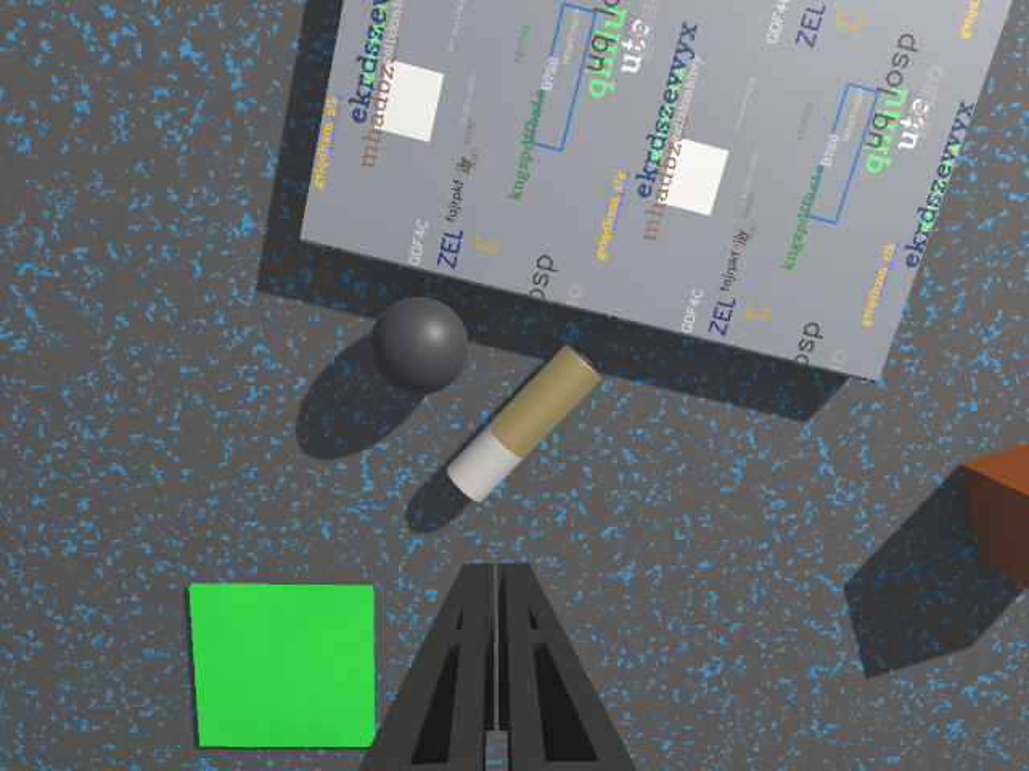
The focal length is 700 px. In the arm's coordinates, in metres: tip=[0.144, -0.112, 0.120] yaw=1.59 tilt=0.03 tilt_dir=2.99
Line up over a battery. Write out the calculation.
Battery: pixel (523, 423)
Spot straight below the gripper: (493, 412)
Offset right in the picture ≈ 0.010 m
Offset up in the picture ≈ 0.001 m
Picture right, in the arm's axes = (cos(yaw), sin(yaw)) = (cos(1.59), sin(1.59)) = (-0.019, 1.000)
Picture up, in the arm's axes = (-sin(yaw), cos(yaw)) = (-1.000, -0.019)
Move = offset right × picture right + offset up × picture up = 0.010 × (-0.019, 1.000) + 0.001 × (-1.000, -0.019) = (-0.001, 0.010) m
Goal = tip + move = (0.144, -0.112) + (-0.001, 0.010) = (0.143, -0.102) m
Length of the move = √((-0.001)² + 0.010²) = 0.010 m
Lined up to begin with (within 0.02 m)? 0.010 < 0.02, so yes
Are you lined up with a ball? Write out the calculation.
Ball: pixel (418, 346)
Spot straight below the gripper: (493, 412)
Offset right in the picture ≈ -0.024 m
Offset up in the picture ≈ 0.031 m
Picture right, in the arm's axes = (cos(yaw), sin(yaw)) = (cos(1.59), sin(1.59)) = (-0.019, 1.000)
Picture up, in the arm's axes = (-sin(yaw), cos(yaw)) = (-1.000, -0.019)
Move = offset right × picture right + offset up × picture up = -0.024 × (-0.019, 1.000) + 0.031 × (-1.000, -0.019) = (-0.031, -0.025) m
Goal = tip + move = (0.144, -0.112) + (-0.031, -0.025) = (0.113, -0.137) m
Length of the move = √((-0.031)² + (-0.025)²) = 0.040 m
Lined up (within 0.02 m)? 0.040 ≥ 0.02, so no
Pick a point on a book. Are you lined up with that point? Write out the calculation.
Book: pixel (658, 156)
Spot straight below the gripper: (493, 412)
Offset right in the picture ≈ 0.056 m
Offset up in the picture ≈ 0.092 m
Picture right, in the arm's axes = (cos(yaw), sin(yaw)) = (cos(1.59), sin(1.59)) = (-0.019, 1.000)
Picture up, in the arm's axes = (-sin(yaw), cos(yaw)) = (-1.000, -0.019)
Move = offset right × picture right + offset up × picture up = 0.056 × (-0.019, 1.000) + 0.092 × (-1.000, -0.019) = (-0.093, 0.054) m
Goal = tip + move = (0.144, -0.112) + (-0.093, 0.054) = (0.051, -0.058) m
Length of the move = √((-0.093)² + 0.054²) = 0.108 m
Lined up (within 0.02 m)? 0.108 ≥ 0.02, so no
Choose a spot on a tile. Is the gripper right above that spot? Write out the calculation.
Tile: pixel (283, 664)
Spot straight below the gripper: (493, 412)
Offset right in the picture ≈ -0.086 m
Offset up in the picture ≈ -0.103 m
Picture right, in the arm's axes = (cos(yaw), sin(yaw)) = (cos(1.59), sin(1.59)) = (-0.019, 1.000)
Picture up, in the arm's axes = (-sin(yaw), cos(yaw)) = (-1.000, -0.019)
Move = offset right × picture right + offset up × picture up = -0.086 × (-0.019, 1.000) + (-0.103) × (-1.000, -0.019) = (0.105, -0.084) m
Goal = tip + move = (0.144, -0.112) + (0.105, -0.084) = (0.249, -0.196) m
Length of the move = √(0.105² + (-0.084)²) = 0.134 m
Lined up (within 0.02 m)? 0.134 ≥ 0.02, so no
